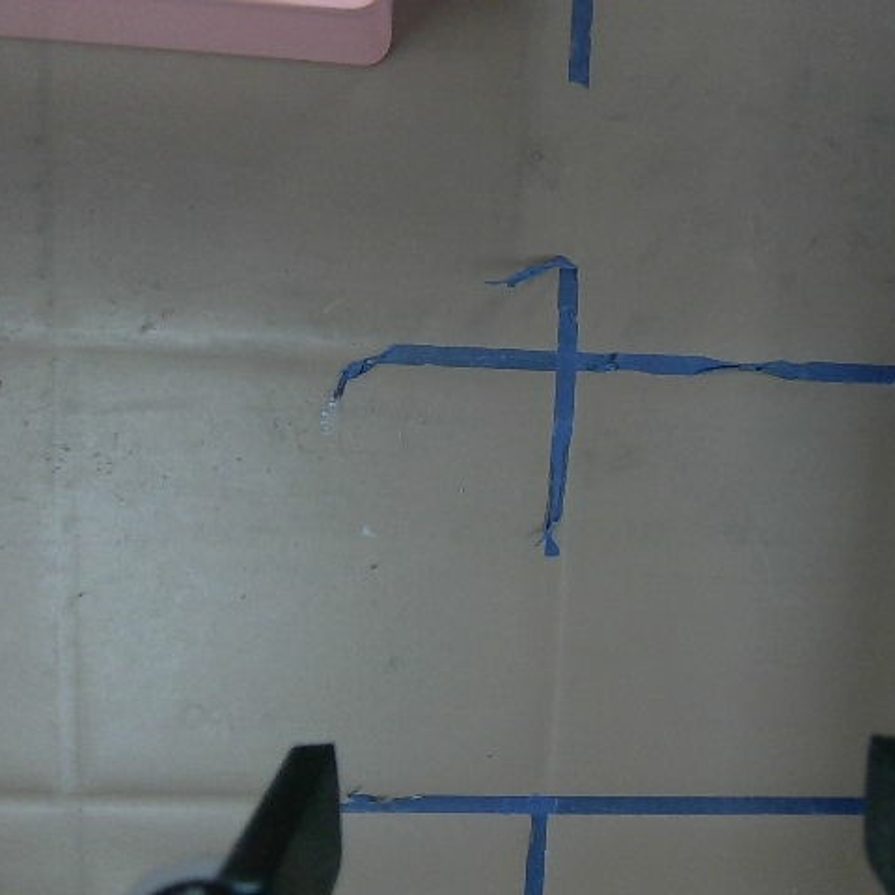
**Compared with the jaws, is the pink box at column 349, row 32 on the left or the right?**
left

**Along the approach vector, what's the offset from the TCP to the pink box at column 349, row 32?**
roughly 0.216 metres

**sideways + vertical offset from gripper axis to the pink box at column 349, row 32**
left by 0.087 metres, up by 0.204 metres

